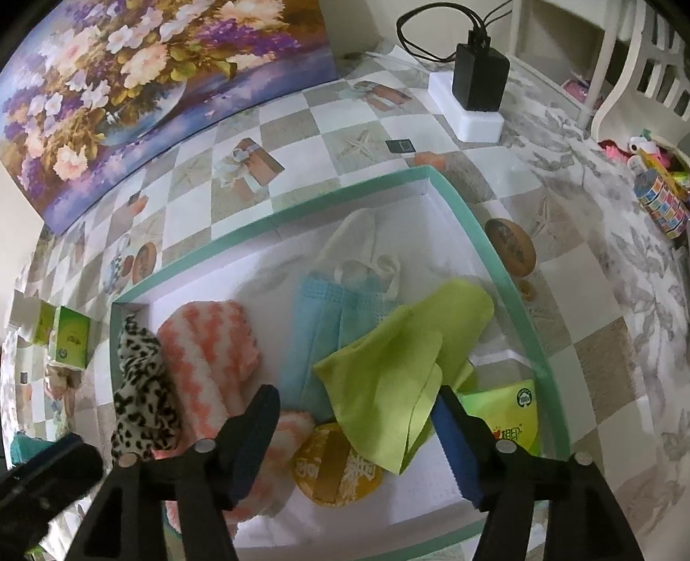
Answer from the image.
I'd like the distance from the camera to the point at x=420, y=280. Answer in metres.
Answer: The camera is 0.188 metres from the point at x=420, y=280.
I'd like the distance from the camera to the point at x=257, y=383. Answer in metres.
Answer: The camera is 0.174 metres from the point at x=257, y=383.
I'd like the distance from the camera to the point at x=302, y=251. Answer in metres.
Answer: The camera is 0.211 metres from the point at x=302, y=251.
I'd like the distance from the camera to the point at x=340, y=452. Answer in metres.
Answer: The camera is 0.135 metres from the point at x=340, y=452.
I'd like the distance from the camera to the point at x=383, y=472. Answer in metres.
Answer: The camera is 0.130 metres from the point at x=383, y=472.
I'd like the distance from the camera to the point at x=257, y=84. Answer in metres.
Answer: The camera is 0.316 metres from the point at x=257, y=84.
